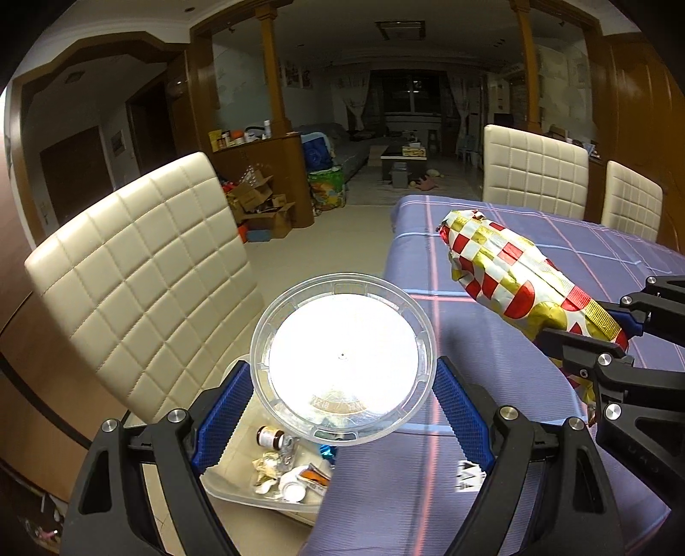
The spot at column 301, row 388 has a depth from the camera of 0.109 meters.
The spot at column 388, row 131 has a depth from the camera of 5.156 meters.
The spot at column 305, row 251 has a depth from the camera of 2.008 meters.
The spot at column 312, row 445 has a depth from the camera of 0.429 meters.
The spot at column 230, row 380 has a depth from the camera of 0.092 meters.
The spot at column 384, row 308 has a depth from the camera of 0.131 meters.
